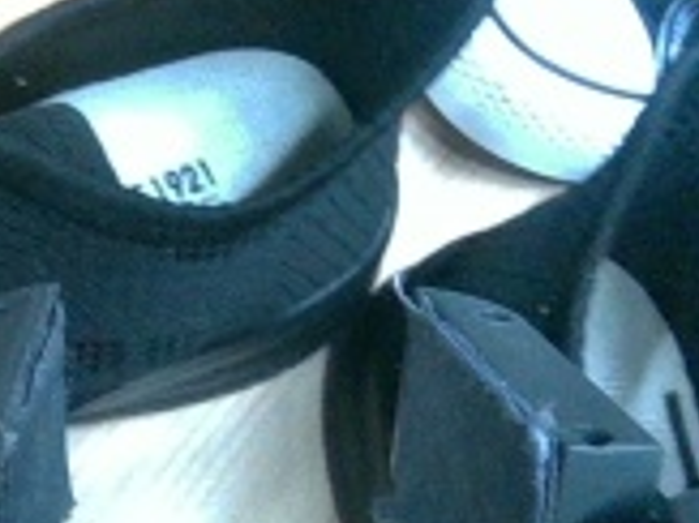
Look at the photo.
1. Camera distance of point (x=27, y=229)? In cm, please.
13.7 centimeters from the camera.
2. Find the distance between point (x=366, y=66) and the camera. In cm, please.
Its depth is about 20.8 centimeters.
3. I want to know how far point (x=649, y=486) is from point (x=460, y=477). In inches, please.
My estimate is 0.7 inches.
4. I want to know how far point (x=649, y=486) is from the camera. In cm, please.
It's about 8.0 centimeters away.
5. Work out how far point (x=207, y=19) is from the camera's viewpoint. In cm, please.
Approximately 20.1 centimeters.
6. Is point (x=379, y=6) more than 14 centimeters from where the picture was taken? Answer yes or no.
yes
